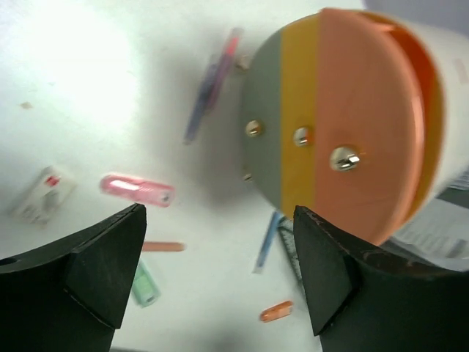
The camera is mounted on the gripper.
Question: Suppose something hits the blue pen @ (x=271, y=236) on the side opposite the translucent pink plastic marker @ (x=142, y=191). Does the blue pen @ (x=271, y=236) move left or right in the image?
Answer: left

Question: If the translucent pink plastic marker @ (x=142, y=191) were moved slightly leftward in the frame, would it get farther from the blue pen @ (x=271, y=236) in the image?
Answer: yes

